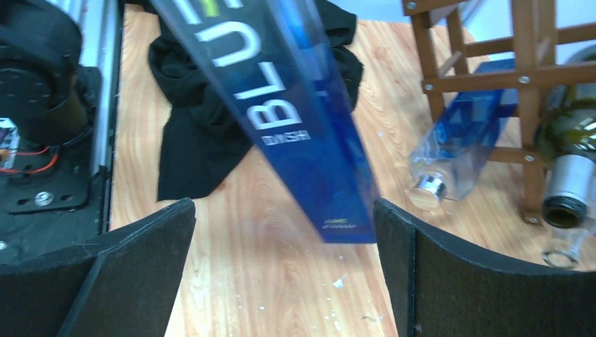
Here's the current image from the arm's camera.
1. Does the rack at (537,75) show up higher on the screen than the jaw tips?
Yes.
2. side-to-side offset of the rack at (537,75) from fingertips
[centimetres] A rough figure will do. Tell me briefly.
Maybe 26 cm to the right.
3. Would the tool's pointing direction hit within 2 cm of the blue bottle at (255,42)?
no
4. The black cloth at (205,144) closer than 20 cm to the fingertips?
no
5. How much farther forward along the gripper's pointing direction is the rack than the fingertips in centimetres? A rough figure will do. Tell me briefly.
20 cm more.
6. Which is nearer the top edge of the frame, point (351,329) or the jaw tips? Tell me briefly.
The jaw tips are nearer the top of the frame than point (351,329).
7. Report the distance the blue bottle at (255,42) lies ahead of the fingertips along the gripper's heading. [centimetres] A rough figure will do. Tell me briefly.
Around 7 cm forward.
